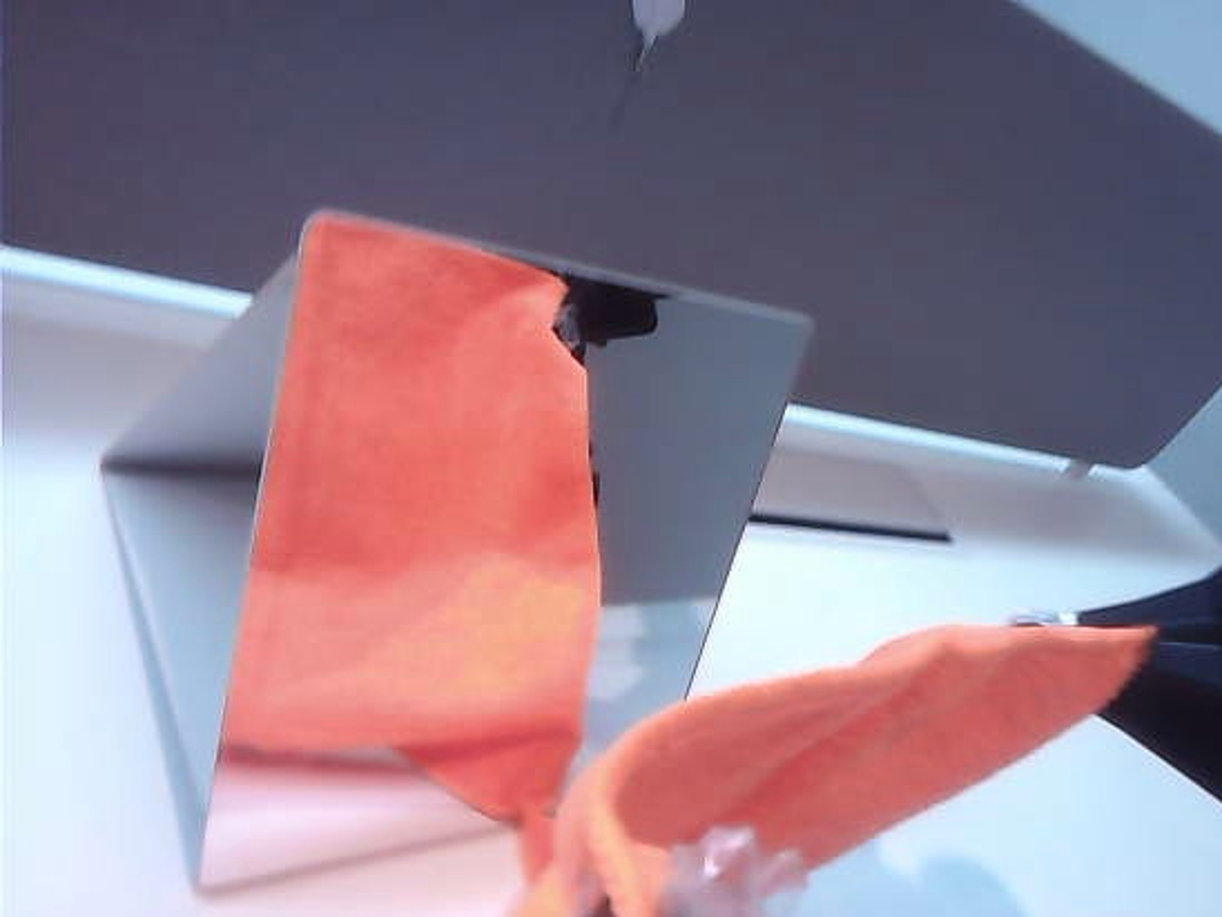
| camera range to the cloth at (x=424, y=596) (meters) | 0.346 |
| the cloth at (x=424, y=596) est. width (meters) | 0.117 |
